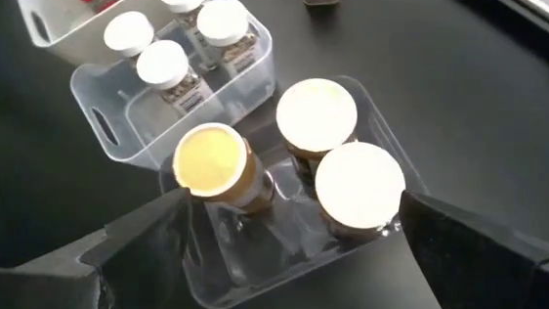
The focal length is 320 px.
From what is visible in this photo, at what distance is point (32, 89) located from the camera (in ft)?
1.46

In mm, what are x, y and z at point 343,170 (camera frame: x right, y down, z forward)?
(46, 11, 212)

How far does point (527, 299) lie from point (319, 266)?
0.846 ft

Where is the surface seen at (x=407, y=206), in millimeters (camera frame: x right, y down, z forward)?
(43, 17, 102)

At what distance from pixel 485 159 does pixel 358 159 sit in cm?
17.9

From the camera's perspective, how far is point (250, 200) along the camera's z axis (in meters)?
0.28

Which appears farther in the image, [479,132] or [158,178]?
[158,178]

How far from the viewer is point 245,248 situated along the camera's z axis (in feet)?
1.06

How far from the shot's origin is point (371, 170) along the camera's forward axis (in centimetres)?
20.8

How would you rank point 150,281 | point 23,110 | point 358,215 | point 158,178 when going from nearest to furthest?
point 150,281
point 358,215
point 158,178
point 23,110

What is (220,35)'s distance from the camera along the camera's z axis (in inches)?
10.84

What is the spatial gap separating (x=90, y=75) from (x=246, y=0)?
0.22 m

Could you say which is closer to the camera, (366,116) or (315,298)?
(315,298)

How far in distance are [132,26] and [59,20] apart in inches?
9.53

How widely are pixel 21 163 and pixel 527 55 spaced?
2.032 feet

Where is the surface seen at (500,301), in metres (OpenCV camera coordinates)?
(0.048, 0.031, 0.068)

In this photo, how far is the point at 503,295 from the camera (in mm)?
67

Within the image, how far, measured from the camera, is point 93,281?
5.5cm

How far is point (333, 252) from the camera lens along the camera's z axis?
1.015 feet

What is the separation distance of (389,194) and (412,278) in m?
0.14

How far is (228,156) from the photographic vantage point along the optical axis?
233mm

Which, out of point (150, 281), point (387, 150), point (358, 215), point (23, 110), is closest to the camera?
point (150, 281)

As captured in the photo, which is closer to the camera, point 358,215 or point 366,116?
point 358,215
